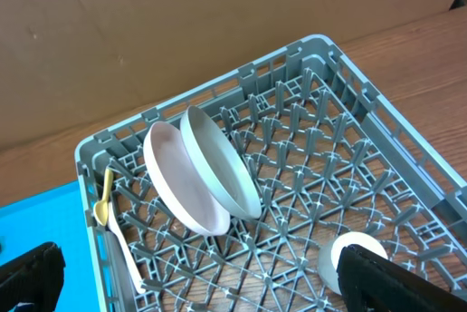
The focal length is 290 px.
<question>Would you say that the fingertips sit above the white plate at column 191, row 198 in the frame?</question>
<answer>No.</answer>
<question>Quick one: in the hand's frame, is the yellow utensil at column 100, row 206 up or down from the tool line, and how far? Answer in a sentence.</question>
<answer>In the gripper's frame, the vertical correction needed to align with the yellow utensil at column 100, row 206 is 21.0 centimetres down.</answer>
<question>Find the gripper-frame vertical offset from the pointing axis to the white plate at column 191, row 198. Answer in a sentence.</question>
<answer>The TCP, moving up or down in the end effector's frame to center on the white plate at column 191, row 198, needs to go 15.0 centimetres down.</answer>
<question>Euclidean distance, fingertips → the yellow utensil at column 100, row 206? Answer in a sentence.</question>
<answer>The distance from the fingertips to the yellow utensil at column 100, row 206 is 42.1 centimetres.</answer>
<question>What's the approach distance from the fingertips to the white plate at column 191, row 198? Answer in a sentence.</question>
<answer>The forward distance from the fingertips along the gripper's axis to the white plate at column 191, row 198 is 26.0 centimetres.</answer>
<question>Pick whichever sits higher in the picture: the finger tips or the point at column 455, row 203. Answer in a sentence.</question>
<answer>In the picture, the point at column 455, row 203 appears higher than the finger tips.</answer>
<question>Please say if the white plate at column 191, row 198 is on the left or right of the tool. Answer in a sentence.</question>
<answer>To reach the white plate at column 191, row 198, the hand has to go left.</answer>
